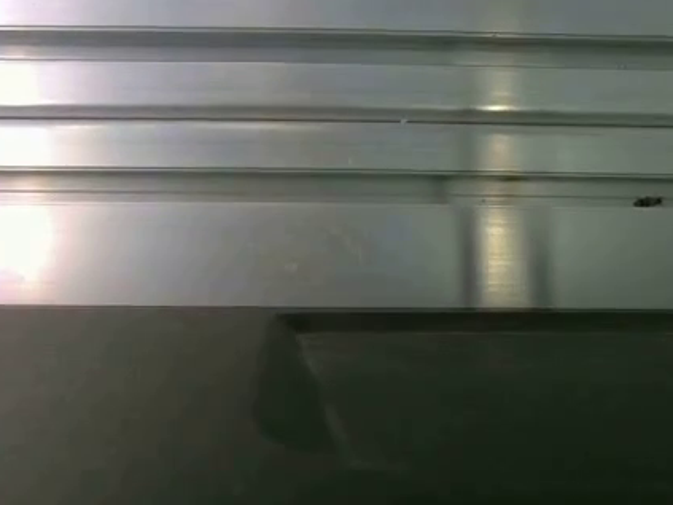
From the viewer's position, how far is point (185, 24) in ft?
0.598

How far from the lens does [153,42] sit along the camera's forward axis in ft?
0.602

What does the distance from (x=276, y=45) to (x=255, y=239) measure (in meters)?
0.059

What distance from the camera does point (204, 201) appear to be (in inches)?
8.22

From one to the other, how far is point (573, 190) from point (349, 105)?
82 millimetres

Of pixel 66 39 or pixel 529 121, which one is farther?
pixel 529 121

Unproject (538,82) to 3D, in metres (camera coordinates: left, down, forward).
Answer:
(-0.062, -0.052, 0.204)

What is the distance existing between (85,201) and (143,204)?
19 mm

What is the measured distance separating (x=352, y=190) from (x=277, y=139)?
0.098 ft

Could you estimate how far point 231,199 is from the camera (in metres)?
0.208

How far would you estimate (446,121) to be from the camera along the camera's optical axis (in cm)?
20.6

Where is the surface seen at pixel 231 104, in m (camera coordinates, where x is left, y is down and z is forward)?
(0.032, -0.045, 0.195)

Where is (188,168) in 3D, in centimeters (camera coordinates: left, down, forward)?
(4.8, -2.7, 20.2)

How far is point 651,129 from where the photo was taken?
215mm

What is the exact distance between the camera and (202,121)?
0.645 ft

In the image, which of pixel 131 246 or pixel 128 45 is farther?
pixel 131 246

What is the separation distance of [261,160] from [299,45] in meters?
0.036

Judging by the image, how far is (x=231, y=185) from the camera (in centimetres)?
20.8

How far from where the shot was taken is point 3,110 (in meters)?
0.188

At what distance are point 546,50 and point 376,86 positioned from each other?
5.3 cm

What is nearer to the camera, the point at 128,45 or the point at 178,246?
the point at 128,45
